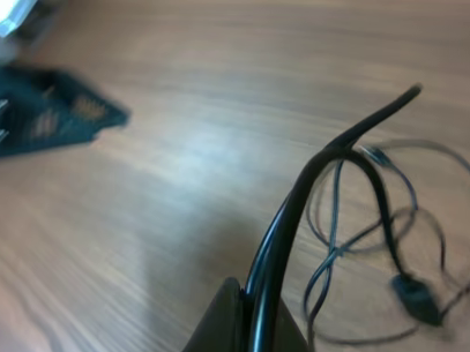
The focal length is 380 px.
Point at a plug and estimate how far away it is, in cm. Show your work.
Location: (412, 291)
Endpoints: (405, 308), (431, 293)
Size in the image = √((431 − 405)² + (308 − 293)²) = 30 px
Physical size ≈ 2.8 cm
Distance = focal length × physical size ÷ size in the image = 380 × 2.8 ÷ 30 = 35.5 cm
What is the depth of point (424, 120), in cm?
42.9
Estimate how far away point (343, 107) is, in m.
0.47
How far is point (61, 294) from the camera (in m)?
0.50
